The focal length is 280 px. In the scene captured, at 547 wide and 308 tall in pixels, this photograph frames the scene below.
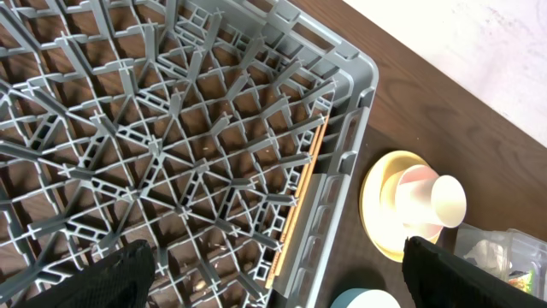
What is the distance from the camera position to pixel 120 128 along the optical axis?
0.323 metres

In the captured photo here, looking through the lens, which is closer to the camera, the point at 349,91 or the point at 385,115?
the point at 349,91

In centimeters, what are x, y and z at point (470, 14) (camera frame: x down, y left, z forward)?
(-23.2, -32.1, 45.3)

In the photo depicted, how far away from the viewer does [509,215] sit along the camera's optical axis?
612 millimetres

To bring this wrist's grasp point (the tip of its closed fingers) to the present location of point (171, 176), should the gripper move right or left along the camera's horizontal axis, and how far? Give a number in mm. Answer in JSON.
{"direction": "left", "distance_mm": 128}

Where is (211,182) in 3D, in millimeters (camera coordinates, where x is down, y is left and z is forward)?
(36, 83, 361)

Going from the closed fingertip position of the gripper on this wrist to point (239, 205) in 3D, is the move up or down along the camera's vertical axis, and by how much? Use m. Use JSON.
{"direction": "down", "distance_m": 0.034}

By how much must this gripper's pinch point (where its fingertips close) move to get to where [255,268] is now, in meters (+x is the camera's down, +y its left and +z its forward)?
(0.115, 0.026, 0.267)

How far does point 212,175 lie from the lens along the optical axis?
1.187ft

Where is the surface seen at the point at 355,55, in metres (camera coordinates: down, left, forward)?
(-0.134, -0.107, 0.372)

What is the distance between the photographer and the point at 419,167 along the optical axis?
447 millimetres

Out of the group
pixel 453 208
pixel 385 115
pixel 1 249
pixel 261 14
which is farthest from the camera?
pixel 385 115

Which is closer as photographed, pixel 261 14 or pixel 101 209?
pixel 101 209

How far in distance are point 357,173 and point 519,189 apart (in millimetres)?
465

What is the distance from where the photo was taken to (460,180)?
561mm

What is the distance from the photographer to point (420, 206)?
1.360ft

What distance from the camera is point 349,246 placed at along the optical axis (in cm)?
43.7

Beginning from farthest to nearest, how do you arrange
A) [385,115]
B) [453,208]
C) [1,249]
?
1. [385,115]
2. [453,208]
3. [1,249]

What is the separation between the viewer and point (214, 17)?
340 mm

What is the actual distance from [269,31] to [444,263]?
37.5 centimetres

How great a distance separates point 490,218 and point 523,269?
13.6 centimetres

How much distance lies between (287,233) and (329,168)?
105 mm

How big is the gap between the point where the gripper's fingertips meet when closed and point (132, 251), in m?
0.044

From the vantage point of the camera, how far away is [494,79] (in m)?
0.560

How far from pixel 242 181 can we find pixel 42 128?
0.228 metres

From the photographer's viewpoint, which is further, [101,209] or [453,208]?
[453,208]

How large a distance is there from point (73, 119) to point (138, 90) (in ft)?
0.253
